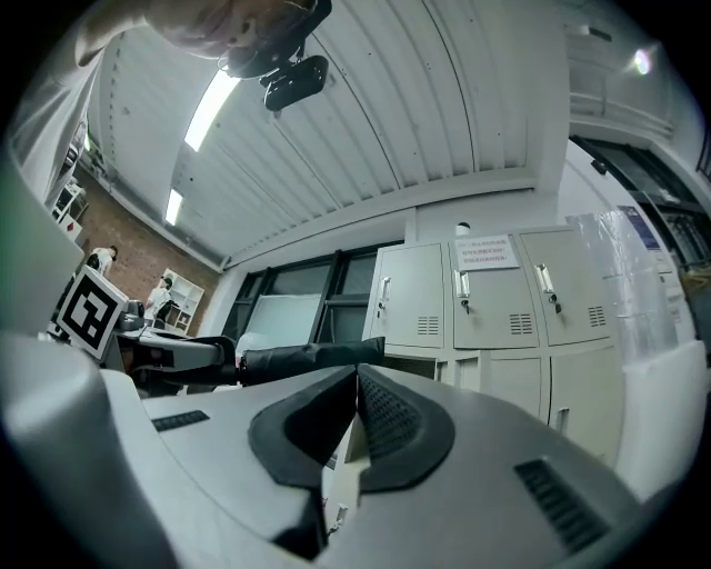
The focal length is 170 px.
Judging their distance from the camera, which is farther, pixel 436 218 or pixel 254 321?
pixel 254 321

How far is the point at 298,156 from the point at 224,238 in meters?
2.703

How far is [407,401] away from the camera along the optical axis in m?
0.064

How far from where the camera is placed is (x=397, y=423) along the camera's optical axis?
65mm

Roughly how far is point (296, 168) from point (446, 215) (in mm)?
1517

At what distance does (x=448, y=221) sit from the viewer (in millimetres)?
1193

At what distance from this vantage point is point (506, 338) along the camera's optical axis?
373 millimetres

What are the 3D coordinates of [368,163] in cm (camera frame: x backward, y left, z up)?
(-135.5, -10.2, 109.3)

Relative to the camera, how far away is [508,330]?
1.241ft

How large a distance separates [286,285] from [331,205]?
1511mm

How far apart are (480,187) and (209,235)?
4.598 metres

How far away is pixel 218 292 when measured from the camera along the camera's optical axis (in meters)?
3.396

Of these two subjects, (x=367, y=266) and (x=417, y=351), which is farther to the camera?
(x=367, y=266)

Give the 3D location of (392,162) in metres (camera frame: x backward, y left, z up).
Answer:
(-1.300, -0.318, 1.073)

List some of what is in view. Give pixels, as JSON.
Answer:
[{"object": "umbrella", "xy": [306, 357]}]

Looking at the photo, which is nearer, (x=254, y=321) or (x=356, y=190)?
(x=356, y=190)

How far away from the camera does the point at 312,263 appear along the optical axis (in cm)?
245.8

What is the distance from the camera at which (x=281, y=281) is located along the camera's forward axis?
2.776 metres
